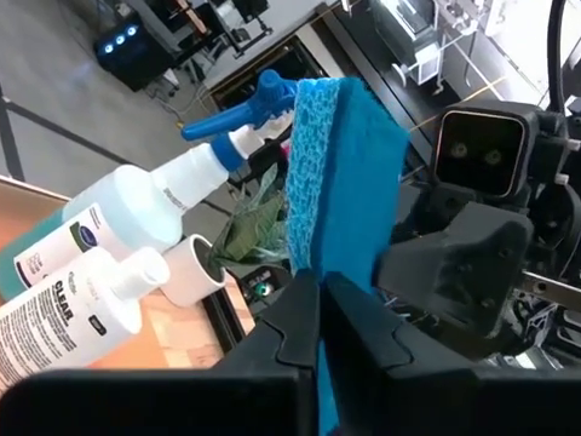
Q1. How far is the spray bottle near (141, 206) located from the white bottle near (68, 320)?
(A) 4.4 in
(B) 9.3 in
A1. (A)

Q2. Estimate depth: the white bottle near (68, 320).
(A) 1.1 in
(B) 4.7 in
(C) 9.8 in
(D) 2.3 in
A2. (C)

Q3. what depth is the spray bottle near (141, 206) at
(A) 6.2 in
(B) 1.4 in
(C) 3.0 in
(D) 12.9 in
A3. (D)

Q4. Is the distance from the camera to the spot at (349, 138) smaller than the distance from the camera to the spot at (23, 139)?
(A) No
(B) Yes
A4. (B)

